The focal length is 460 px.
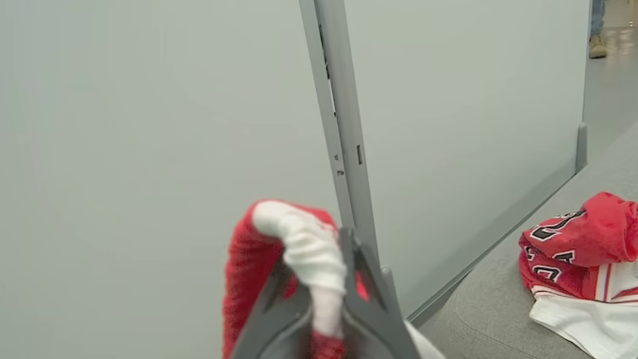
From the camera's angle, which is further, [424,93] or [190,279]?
[424,93]

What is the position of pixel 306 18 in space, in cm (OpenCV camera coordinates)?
(-1.8, -23.4, 69.2)

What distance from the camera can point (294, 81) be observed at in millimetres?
697

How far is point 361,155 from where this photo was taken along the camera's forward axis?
825 mm

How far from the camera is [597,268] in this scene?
54.1 cm

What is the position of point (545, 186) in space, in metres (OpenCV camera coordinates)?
(0.673, 0.021, 1.378)

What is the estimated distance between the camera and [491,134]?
3.636 feet

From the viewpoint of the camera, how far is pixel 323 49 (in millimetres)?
734

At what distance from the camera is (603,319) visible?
1.685 ft

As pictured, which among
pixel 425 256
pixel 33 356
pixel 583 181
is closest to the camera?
pixel 33 356

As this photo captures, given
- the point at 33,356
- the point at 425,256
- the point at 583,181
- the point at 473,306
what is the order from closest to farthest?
1. the point at 33,356
2. the point at 473,306
3. the point at 583,181
4. the point at 425,256

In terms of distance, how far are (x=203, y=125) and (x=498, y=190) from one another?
847mm

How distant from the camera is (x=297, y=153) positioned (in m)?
0.723

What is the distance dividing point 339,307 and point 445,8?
93.0 centimetres

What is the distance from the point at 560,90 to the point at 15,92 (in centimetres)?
132.1

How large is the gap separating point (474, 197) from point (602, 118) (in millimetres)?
1774

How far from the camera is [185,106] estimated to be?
582 mm

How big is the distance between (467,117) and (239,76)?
0.588m

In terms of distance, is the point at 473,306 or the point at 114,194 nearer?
the point at 114,194

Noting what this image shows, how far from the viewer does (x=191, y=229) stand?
2.020 ft

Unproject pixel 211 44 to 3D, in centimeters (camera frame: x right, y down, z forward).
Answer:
(-13.4, -16.9, 59.3)

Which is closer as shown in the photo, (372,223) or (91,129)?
(91,129)

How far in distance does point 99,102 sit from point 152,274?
223 millimetres
